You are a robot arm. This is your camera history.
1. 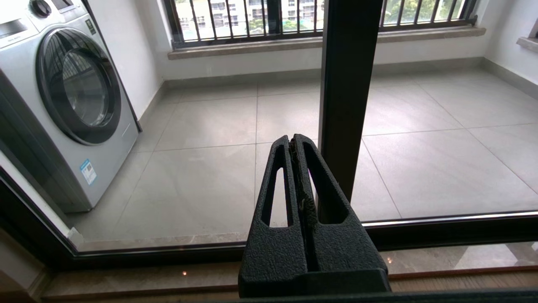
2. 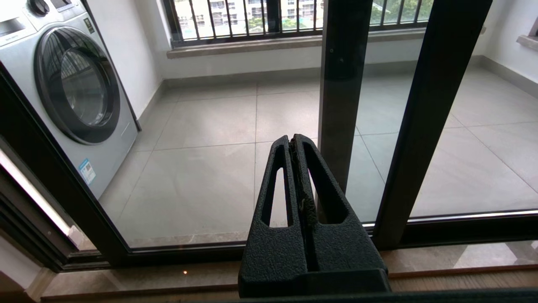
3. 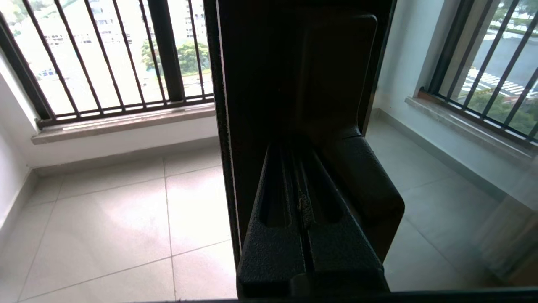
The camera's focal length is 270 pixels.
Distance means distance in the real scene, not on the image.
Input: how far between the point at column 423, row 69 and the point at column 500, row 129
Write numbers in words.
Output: Sixty-four centimetres
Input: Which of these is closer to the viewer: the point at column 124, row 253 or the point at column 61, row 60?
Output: The point at column 124, row 253
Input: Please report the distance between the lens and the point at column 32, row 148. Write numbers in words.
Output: One hundred fifty-six centimetres
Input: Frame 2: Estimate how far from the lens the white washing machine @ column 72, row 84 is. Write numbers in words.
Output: One hundred thirteen centimetres
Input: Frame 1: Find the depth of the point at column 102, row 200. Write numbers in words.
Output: One hundred thirty-five centimetres
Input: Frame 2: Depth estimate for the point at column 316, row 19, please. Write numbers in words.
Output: Two hundred thirteen centimetres
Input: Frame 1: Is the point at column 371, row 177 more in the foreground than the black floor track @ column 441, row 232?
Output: No
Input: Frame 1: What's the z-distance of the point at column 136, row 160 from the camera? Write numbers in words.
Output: One hundred fifty-six centimetres
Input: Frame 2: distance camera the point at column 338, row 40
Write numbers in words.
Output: Fifty-five centimetres
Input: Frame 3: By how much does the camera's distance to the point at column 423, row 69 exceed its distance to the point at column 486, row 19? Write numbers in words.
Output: Twenty-nine centimetres
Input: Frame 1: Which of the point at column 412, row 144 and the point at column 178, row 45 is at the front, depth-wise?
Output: The point at column 412, row 144
